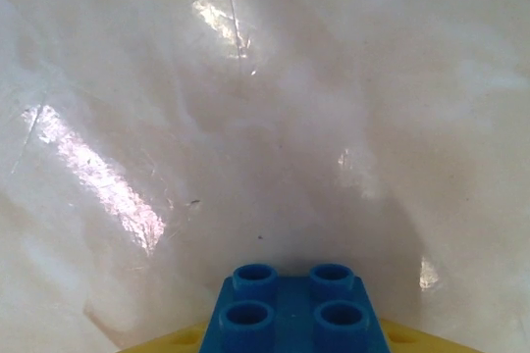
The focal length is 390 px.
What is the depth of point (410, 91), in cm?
7.9
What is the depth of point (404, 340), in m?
0.079
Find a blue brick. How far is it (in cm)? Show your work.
Pixel: (293, 351)
Opposite edges: (202, 344), (386, 344)
Size in the image = 386 - 202 = 184 px
Physical size ≈ 3.2 cm
Distance from the camera = focal length × physical size / size in the image = 390 × 3.2 / 184 = 6.8 cm
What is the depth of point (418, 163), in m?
0.083
